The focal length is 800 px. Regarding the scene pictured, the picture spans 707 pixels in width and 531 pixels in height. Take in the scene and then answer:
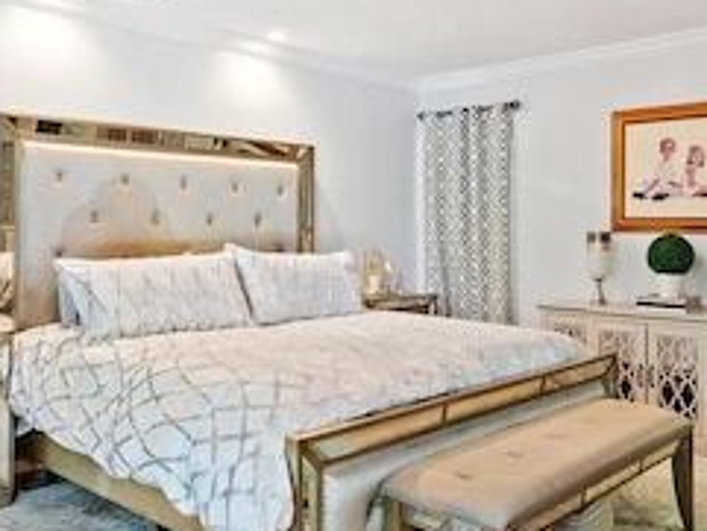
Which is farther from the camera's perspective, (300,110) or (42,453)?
(300,110)

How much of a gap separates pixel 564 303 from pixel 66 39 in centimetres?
332

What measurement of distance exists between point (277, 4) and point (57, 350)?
210 centimetres

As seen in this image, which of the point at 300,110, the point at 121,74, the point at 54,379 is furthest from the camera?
the point at 300,110

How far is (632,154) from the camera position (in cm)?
510

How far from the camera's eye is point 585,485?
2592 millimetres

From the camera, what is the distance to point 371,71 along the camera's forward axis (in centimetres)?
576

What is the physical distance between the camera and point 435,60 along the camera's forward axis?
219 inches

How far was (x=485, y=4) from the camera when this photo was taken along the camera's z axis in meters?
4.19

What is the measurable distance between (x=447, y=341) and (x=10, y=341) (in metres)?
1.98

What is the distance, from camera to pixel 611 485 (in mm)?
2777

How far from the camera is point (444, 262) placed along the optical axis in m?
6.04

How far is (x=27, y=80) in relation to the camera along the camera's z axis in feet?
13.3

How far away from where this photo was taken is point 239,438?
8.38ft

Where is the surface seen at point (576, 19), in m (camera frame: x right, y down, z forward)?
(1.27, -1.41, 4.48)

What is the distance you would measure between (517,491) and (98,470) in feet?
5.84

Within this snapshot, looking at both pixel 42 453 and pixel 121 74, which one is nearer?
pixel 42 453

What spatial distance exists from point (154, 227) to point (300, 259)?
0.84 meters

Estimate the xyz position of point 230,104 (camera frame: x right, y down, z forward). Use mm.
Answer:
(-760, -1013, 4952)

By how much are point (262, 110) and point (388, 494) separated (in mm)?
3190

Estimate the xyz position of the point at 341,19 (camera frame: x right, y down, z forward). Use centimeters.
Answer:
(-6, -141, 451)

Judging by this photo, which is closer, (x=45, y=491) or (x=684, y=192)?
(x=45, y=491)

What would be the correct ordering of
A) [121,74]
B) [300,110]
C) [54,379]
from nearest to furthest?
1. [54,379]
2. [121,74]
3. [300,110]
